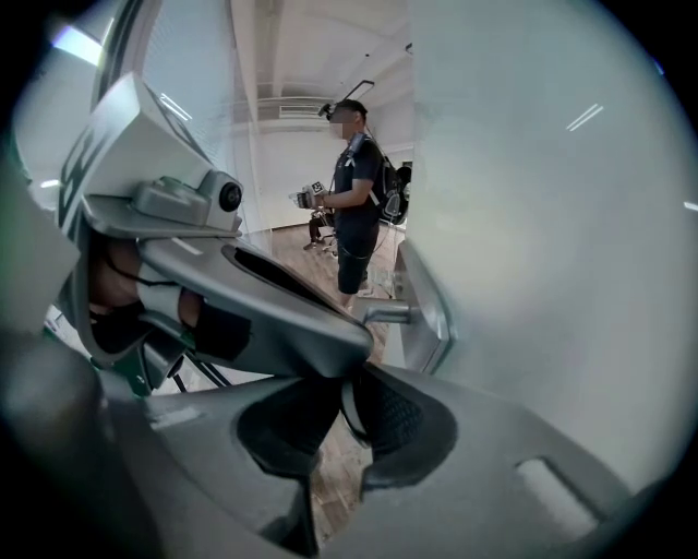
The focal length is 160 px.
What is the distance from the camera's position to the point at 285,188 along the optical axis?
10.982 ft

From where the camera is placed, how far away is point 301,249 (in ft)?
10.549

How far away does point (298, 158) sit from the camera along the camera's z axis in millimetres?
3146

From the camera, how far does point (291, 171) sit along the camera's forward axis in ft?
10.600

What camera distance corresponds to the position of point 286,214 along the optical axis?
362.3cm

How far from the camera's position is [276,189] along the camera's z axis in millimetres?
3287
